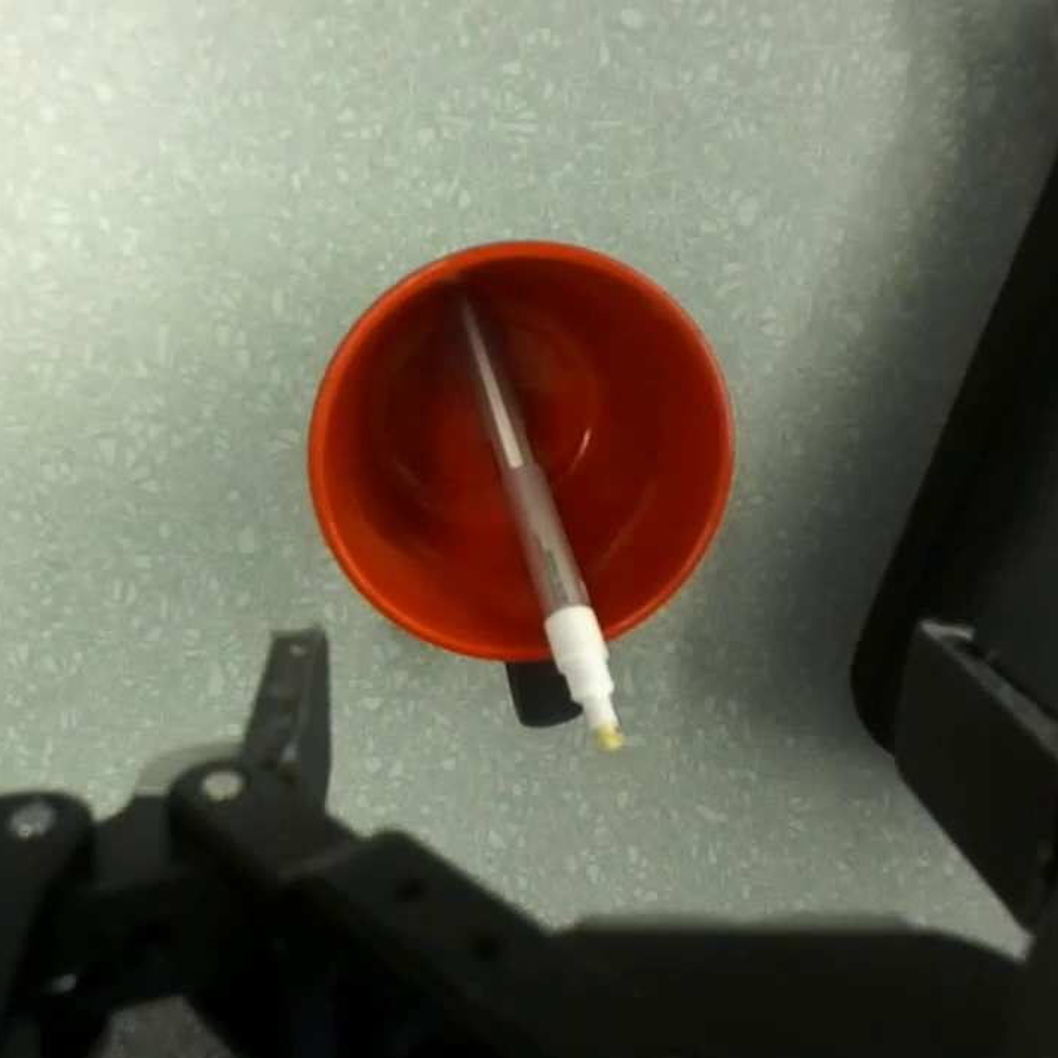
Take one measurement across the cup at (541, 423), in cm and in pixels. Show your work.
Physical size ≈ 8.7 cm
Edges: (392, 621), (649, 281)
Size in pixels = sqrt((649 - 392)^2 + (621 - 281)^2) = 426 px
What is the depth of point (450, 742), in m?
0.335
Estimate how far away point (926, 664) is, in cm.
15.3
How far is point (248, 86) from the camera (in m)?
0.289
